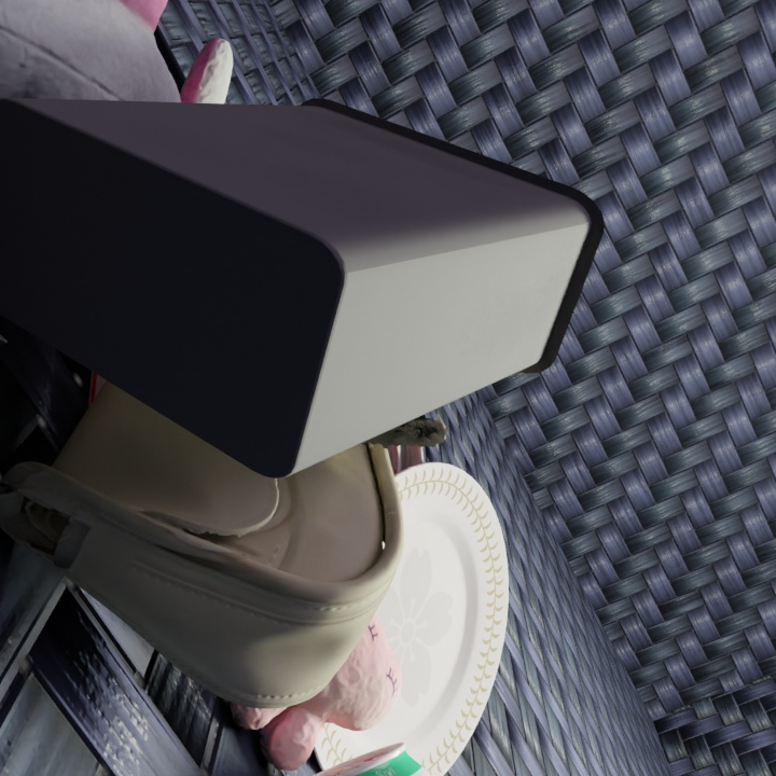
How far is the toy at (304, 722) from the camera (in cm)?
57.6
